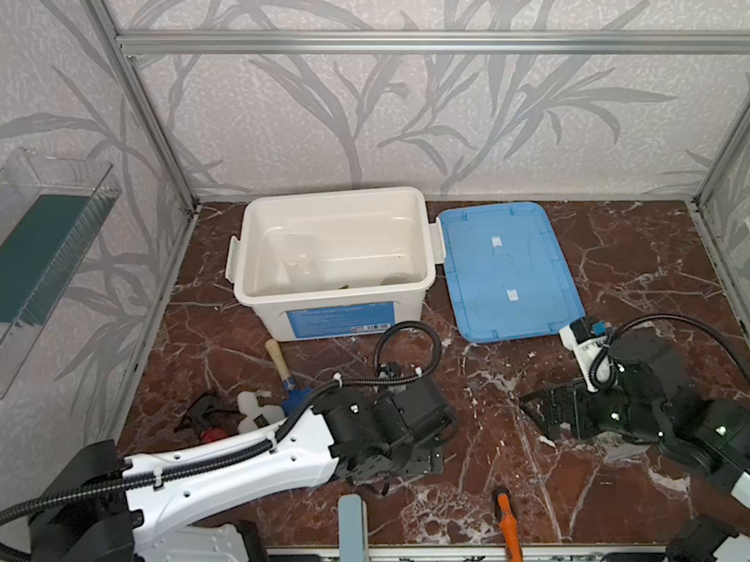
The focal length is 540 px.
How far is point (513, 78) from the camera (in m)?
1.055
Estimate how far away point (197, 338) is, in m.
1.013
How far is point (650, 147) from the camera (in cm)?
118.8
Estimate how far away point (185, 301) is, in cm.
106.6
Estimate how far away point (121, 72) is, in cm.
98.4
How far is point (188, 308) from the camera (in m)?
1.053
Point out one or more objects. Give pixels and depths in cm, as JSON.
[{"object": "orange handled screwdriver", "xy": [505, 506], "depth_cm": 79.2}, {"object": "aluminium frame profile", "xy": [136, 42], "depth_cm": 95.7}, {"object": "grey teal bar", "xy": [354, 511], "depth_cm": 76.1}]
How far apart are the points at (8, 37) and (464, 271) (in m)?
0.822
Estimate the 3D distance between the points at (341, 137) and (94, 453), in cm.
82.8
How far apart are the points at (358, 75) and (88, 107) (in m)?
0.472
